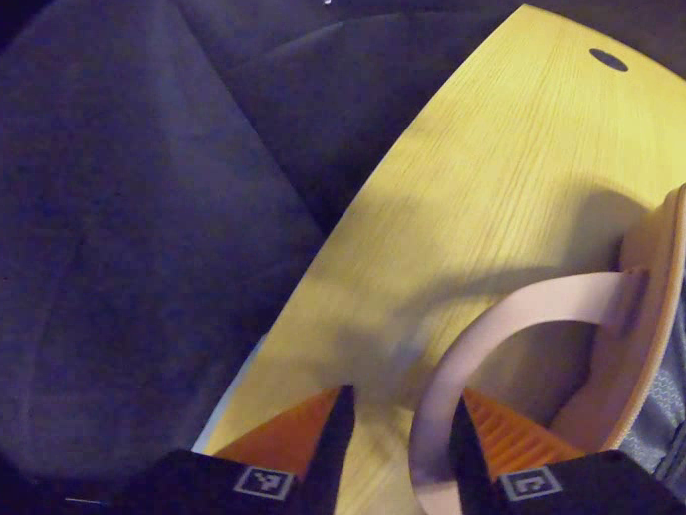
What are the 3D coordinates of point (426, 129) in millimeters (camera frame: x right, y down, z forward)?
(60, -110, 218)

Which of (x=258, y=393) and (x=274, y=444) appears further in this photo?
(x=258, y=393)

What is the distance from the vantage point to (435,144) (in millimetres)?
211

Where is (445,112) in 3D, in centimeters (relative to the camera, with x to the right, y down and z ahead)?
(7.8, -13.5, 22.3)

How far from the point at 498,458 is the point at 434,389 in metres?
0.050

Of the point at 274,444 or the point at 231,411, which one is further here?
the point at 231,411

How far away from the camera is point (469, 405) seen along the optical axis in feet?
0.376

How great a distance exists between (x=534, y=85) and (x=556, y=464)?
334 millimetres

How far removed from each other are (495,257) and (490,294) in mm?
26

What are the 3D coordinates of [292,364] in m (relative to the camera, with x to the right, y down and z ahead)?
(-0.031, 0.068, 0.170)

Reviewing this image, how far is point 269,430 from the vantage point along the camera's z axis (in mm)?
106

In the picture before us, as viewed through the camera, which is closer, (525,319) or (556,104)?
(525,319)

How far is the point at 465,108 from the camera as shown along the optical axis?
0.730 ft

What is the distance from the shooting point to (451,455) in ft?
0.341

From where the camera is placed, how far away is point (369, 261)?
0.607 ft

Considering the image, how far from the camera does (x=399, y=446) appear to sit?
14.3cm

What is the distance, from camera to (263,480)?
6.7 centimetres

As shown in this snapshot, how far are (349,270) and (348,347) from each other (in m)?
0.050

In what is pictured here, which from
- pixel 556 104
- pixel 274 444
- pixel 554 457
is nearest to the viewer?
pixel 554 457

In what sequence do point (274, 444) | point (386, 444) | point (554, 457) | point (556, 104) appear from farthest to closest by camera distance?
point (556, 104), point (386, 444), point (274, 444), point (554, 457)

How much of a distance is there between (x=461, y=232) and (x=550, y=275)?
63mm

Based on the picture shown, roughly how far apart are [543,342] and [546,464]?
0.320ft

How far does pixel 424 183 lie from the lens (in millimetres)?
199
